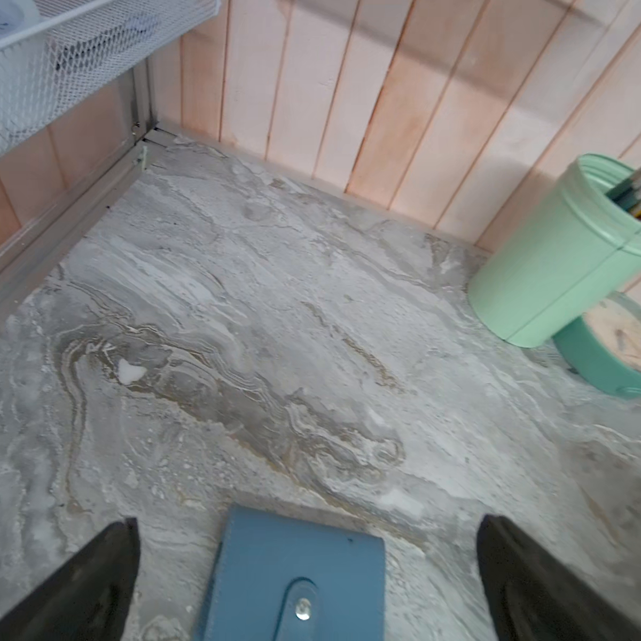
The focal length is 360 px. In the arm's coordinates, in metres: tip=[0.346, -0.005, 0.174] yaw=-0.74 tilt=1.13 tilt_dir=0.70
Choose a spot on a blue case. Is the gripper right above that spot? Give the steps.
Blue case: at (292, 572)
Spot straight below the gripper: (245, 578)
Gap right in the image ≈ 0.029 m
Gap up in the image ≈ 0.004 m
Image right, in the arm's axes = (cos(yaw), sin(yaw)) = (cos(-0.74), sin(-0.74)) = (0.738, -0.674)
Image up, in the arm's axes = (-sin(yaw), cos(yaw)) = (0.674, 0.738)
Move = gap right × image right + gap up × image up = 0.029 × (0.738, -0.674) + 0.004 × (0.674, 0.738) = (0.024, -0.017) m
Target = tip + move = (0.346, -0.005) + (0.024, -0.017) = (0.370, -0.022) m
Length of the move = √(0.024² + (-0.017)²) = 0.029 m
Lined up (within 0.02 m)? 0.029 ≥ 0.02, so no
